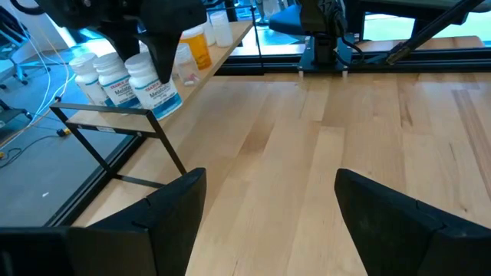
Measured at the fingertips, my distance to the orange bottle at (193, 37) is 37.0 centimeters.
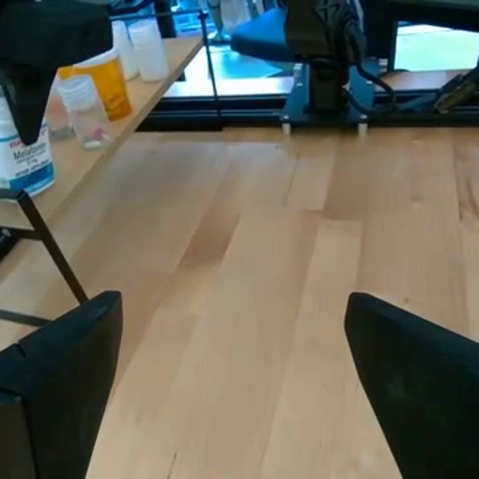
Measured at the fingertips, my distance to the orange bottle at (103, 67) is 37.0 centimeters.
